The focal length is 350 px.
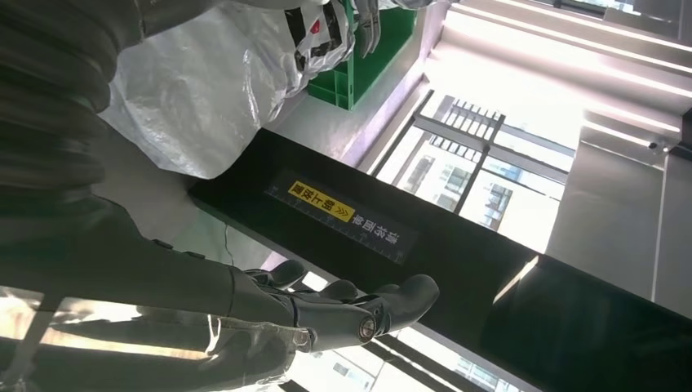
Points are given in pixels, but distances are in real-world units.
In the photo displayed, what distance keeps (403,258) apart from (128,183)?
31.9 centimetres

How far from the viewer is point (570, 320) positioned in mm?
376

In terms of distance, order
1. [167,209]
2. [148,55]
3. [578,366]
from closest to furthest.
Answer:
1. [148,55]
2. [578,366]
3. [167,209]

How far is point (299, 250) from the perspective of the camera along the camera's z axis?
0.419 meters

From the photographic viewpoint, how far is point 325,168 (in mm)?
487

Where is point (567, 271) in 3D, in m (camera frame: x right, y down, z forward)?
(0.260, 0.083, 0.406)

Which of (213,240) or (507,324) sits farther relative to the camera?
(213,240)

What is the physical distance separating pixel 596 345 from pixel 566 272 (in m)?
0.081

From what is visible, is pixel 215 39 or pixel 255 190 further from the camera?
pixel 255 190

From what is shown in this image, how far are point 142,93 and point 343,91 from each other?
382mm

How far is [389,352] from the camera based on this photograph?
2875 mm

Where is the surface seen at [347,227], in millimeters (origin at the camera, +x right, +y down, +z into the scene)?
(3, 33, 436)

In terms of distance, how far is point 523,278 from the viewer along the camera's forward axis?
0.401 meters

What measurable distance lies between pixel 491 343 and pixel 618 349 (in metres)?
0.131

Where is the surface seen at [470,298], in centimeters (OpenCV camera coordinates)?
(13.9, 10.9, 38.9)

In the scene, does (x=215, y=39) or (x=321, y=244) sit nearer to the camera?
(x=215, y=39)

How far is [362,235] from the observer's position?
430 mm

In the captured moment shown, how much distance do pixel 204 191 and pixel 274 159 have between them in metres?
0.103

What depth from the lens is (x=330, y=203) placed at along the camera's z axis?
17.91 inches

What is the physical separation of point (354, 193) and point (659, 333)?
0.367 metres

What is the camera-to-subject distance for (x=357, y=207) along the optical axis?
0.453 metres

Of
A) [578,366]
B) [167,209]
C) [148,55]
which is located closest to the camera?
[148,55]

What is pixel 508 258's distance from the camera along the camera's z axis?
413mm
